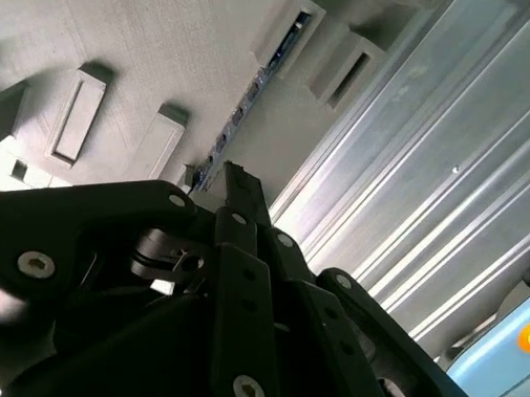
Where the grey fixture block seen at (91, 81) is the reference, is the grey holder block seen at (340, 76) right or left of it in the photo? right
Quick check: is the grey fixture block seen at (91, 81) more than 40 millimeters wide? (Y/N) N.
